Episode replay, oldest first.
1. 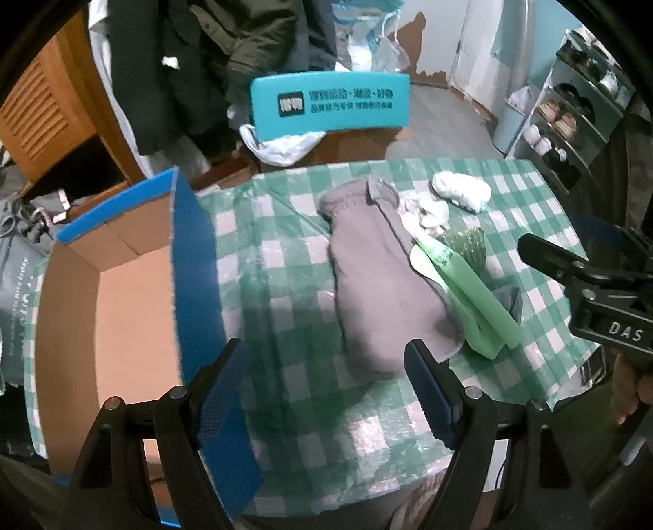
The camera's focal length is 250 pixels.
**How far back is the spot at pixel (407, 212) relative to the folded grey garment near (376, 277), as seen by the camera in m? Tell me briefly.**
By about 0.059 m.

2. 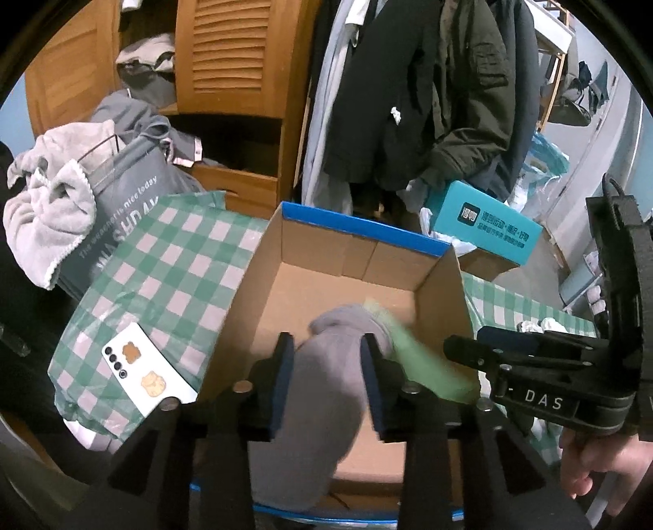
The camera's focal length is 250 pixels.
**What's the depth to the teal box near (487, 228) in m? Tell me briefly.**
Looks like 0.524 m.

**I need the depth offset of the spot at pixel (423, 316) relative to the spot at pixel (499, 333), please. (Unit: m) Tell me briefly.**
0.162 m farther.

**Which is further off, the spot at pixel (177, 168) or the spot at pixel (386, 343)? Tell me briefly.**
Looks like the spot at pixel (177, 168).

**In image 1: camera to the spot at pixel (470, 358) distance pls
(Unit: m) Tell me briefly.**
Approximately 0.236 m.

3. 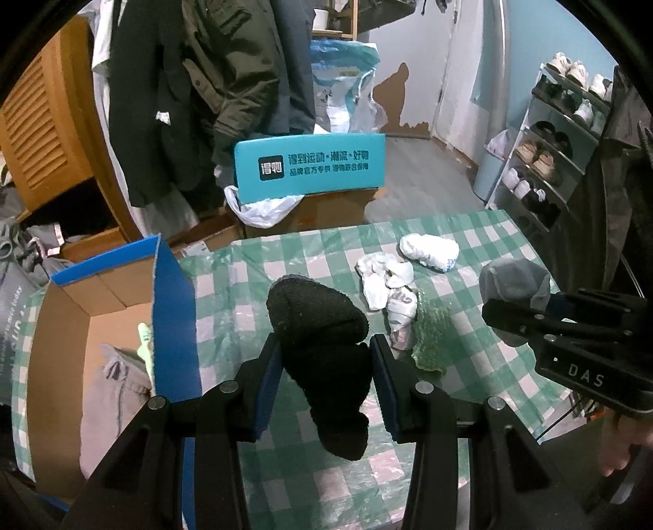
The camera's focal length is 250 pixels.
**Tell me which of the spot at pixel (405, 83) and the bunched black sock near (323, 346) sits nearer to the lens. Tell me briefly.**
The bunched black sock near (323, 346).

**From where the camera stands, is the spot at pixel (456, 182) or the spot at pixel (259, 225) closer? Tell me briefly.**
The nearer one is the spot at pixel (259, 225).

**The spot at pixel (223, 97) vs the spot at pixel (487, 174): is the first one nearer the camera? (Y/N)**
Y

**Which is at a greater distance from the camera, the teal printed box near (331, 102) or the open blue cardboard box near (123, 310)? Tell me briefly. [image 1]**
I'd go with the teal printed box.

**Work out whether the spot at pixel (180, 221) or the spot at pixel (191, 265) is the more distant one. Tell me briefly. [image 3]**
The spot at pixel (180, 221) is the farther one.

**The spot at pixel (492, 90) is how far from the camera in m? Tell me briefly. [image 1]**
That's 1.004 m.

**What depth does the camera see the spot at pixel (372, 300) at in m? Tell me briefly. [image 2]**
The camera is 0.351 m from the spot at pixel (372, 300).

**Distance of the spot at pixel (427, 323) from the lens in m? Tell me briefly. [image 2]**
It's 0.310 m away.

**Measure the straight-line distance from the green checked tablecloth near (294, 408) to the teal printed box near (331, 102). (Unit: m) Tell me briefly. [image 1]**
Looks like 0.512 m.

